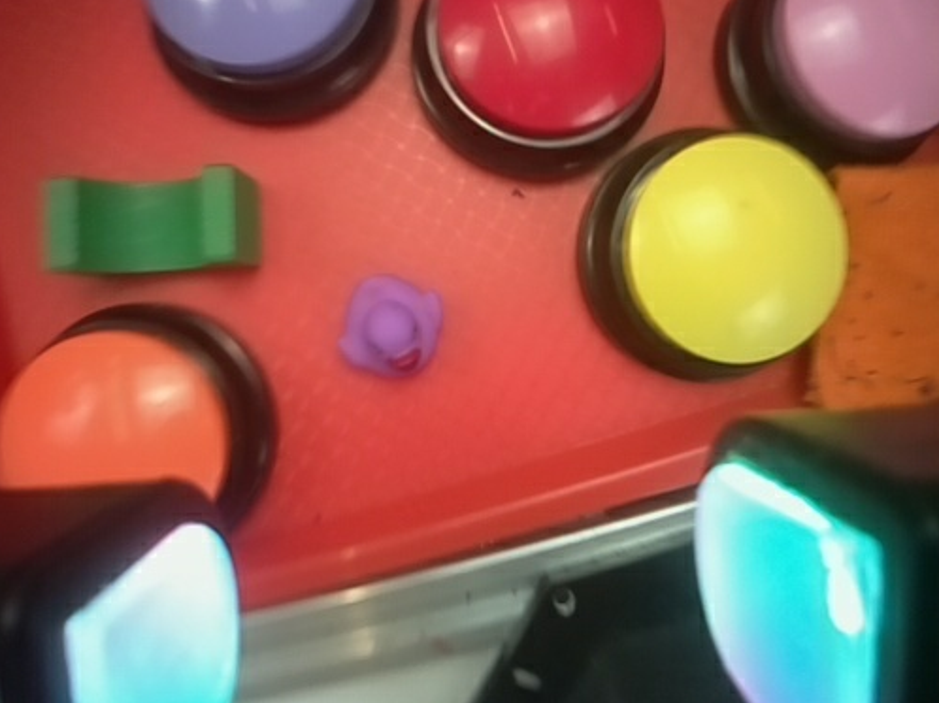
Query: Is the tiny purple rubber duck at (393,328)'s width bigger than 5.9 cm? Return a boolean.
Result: false
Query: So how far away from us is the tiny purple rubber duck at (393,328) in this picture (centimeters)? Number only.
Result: 19
